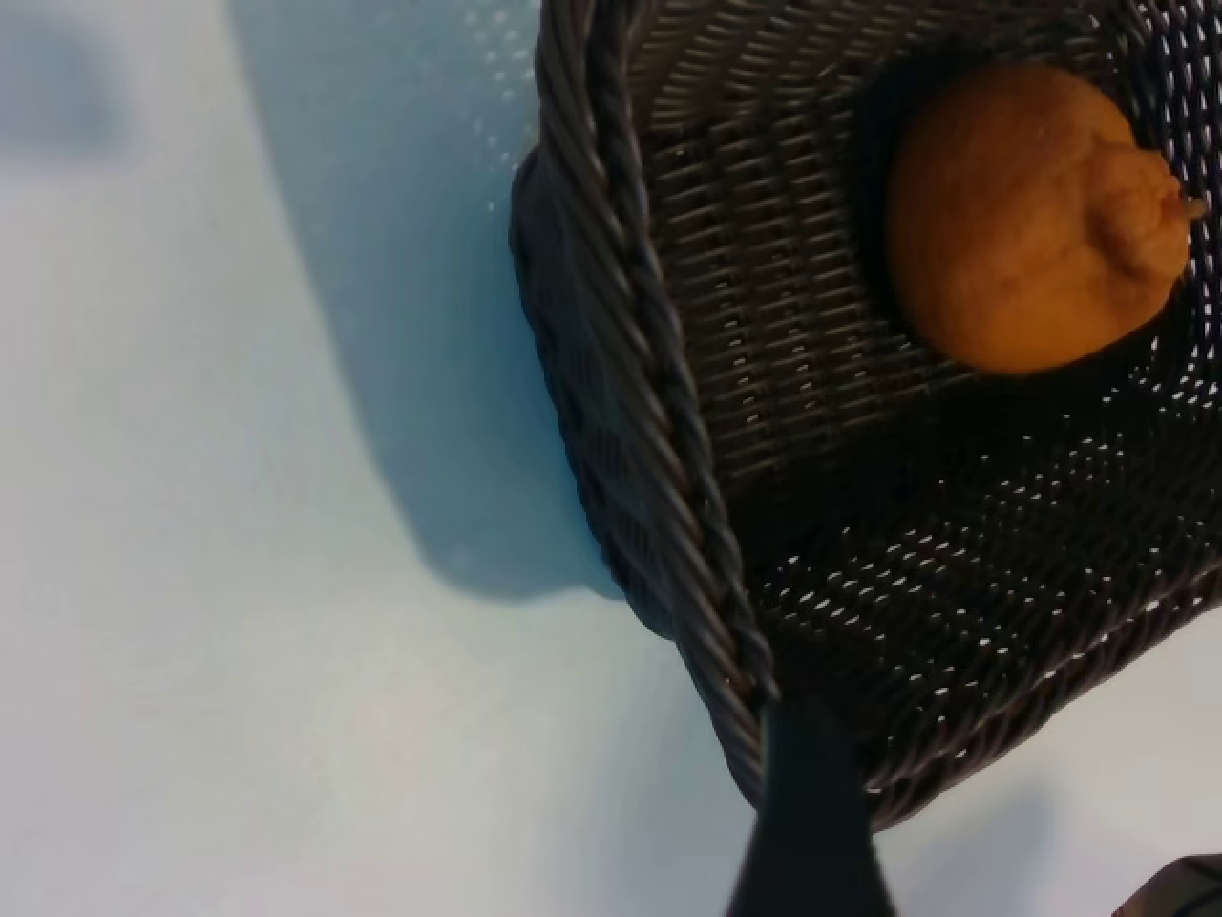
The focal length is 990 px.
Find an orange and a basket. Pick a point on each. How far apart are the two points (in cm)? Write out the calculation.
Orange: pixel (1037, 230), depth ~ 30.7 cm
Basket: pixel (898, 535), depth ~ 34.6 cm
Gap across the image ~ 10.4 cm
Depth gap = 34.6 - 30.7 = 3.9 cm
Distance = sqrt(gap across the image**2 + depth gap**2) = sqrt(10.4**2 + 3.9**2) = 11.1 cm
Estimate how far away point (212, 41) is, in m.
0.250
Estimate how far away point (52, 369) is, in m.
0.242
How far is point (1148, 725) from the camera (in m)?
0.510
